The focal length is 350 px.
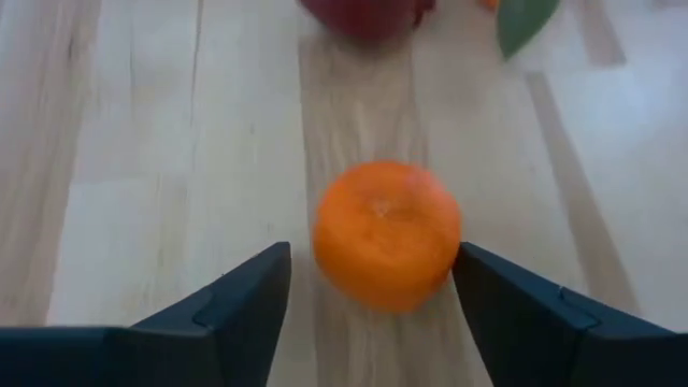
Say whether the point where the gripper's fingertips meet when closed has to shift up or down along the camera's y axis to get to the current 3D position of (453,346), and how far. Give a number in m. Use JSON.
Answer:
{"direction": "down", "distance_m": 0.030}

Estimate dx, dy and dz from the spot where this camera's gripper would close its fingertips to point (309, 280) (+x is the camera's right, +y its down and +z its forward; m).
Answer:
(-0.023, 0.010, 0.012)

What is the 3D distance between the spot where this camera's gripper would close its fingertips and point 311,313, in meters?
0.031

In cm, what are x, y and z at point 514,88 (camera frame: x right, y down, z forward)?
(7.2, -4.6, 14.8)

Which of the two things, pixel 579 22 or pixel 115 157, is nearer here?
pixel 115 157

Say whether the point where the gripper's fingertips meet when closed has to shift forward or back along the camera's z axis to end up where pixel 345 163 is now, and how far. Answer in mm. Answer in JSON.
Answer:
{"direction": "forward", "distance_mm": 26}

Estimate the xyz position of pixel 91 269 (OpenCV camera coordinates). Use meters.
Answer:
(-0.091, 0.026, 0.123)

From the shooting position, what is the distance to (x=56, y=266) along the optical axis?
12.3 cm

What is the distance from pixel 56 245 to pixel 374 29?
142 millimetres

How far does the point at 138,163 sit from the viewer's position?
0.137m

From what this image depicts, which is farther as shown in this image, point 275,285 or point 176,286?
point 176,286

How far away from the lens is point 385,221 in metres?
0.099

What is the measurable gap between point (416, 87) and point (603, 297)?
0.342 ft

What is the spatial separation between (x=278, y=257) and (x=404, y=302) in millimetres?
39

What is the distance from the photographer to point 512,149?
0.138m

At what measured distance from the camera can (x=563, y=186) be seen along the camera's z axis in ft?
0.434

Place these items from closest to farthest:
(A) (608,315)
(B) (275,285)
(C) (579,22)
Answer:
(A) (608,315), (B) (275,285), (C) (579,22)

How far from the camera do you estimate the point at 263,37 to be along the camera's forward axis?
0.518 feet

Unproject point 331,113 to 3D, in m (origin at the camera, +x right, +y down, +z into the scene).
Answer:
(-0.006, -0.034, 0.144)

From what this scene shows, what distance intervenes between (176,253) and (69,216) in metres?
0.045

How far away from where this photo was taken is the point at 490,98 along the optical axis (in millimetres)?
146

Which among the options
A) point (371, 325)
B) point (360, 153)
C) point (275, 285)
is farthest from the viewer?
point (360, 153)

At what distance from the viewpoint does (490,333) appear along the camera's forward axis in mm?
84

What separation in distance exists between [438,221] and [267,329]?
0.054m

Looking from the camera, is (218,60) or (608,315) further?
(218,60)

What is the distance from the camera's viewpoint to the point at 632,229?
12.6cm
